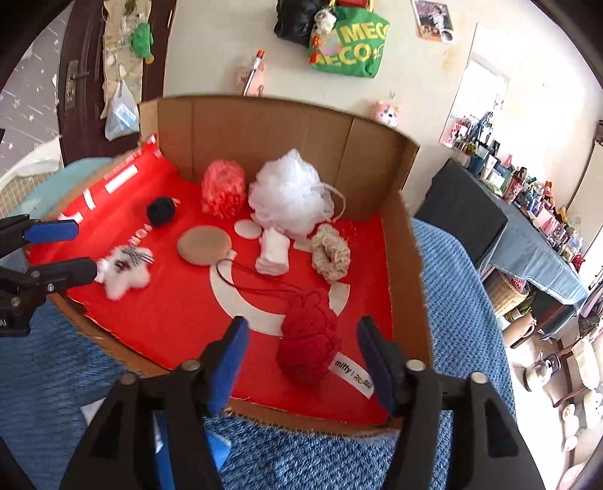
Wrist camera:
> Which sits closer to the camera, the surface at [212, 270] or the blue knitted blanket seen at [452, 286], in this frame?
The surface at [212, 270] is closer.
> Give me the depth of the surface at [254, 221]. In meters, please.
About 0.270 meters from the camera.
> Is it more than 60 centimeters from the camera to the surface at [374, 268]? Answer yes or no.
No.
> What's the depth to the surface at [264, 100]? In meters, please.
Approximately 0.223 meters.
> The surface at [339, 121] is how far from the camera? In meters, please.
Roughly 0.228 meters from the viewpoint.
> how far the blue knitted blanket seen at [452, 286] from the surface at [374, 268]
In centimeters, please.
Straight line: 13.2 centimeters.
